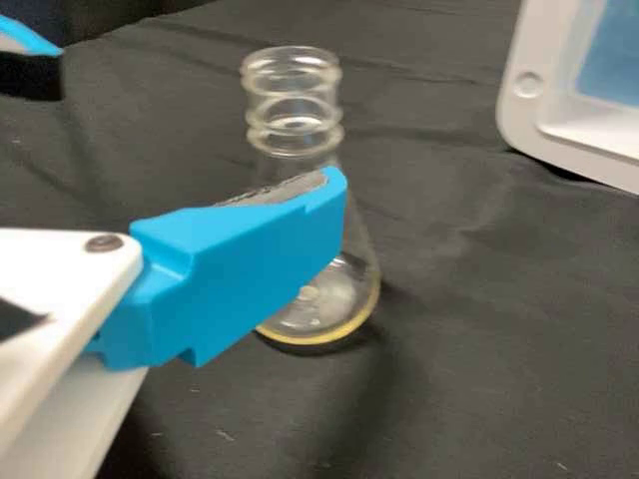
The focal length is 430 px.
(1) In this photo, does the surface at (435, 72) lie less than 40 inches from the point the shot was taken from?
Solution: Yep
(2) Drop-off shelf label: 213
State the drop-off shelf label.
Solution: 213
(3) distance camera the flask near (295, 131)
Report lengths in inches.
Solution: About 6.1 inches
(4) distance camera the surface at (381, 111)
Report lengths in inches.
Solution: About 16.7 inches
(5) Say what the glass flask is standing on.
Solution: A black cloth
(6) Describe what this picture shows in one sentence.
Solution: A clear glass conical flask stands on a black cloth behind a blue-tipped gripper finger, with part of a white object with a blue panel at the upper right.
